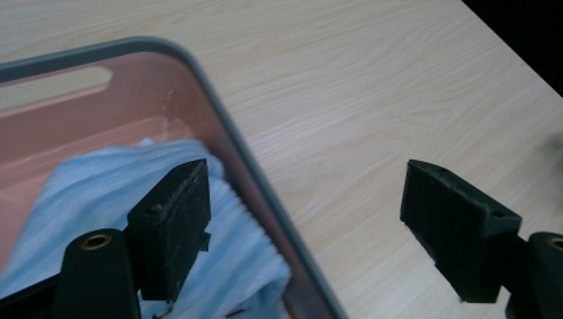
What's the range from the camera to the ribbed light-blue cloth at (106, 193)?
It's about 0.16 metres away.
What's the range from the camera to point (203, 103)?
It's about 0.22 metres away.
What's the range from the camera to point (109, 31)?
It's about 0.31 metres away.
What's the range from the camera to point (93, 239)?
It's about 0.07 metres away.
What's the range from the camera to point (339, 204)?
It's about 0.28 metres away.
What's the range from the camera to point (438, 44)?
It's about 0.44 metres away.
